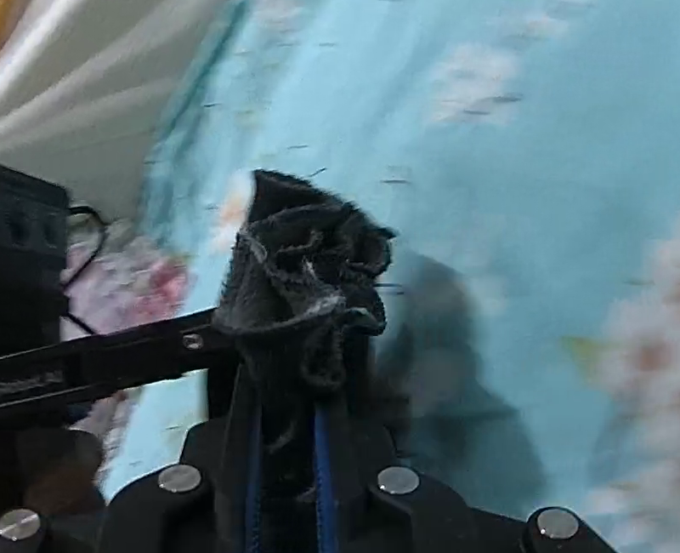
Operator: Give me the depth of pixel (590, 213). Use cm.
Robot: I'd estimate 13.2 cm.
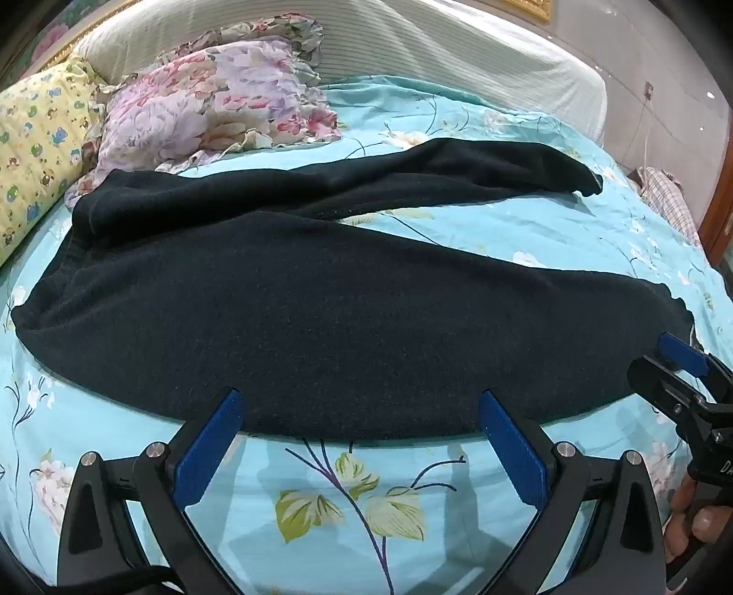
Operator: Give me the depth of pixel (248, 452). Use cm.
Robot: I'd estimate 11.3 cm.
